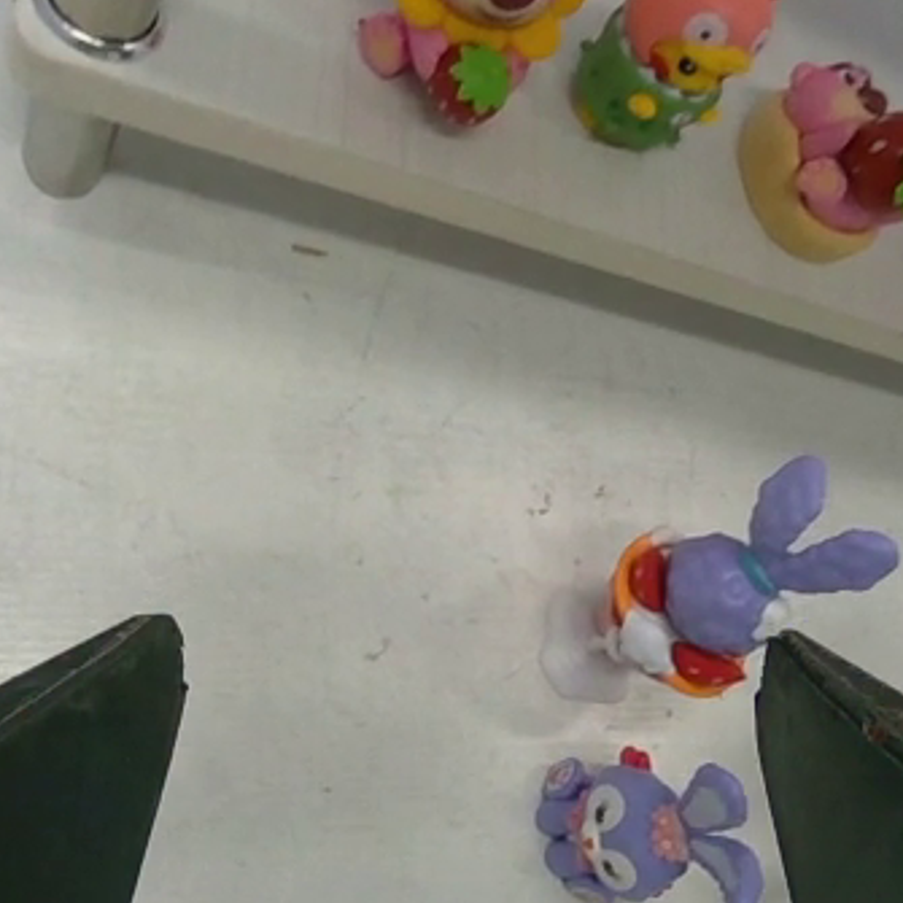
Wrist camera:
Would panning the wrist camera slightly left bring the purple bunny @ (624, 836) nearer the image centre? no
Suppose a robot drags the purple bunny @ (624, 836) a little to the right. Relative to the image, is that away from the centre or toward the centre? away from the centre
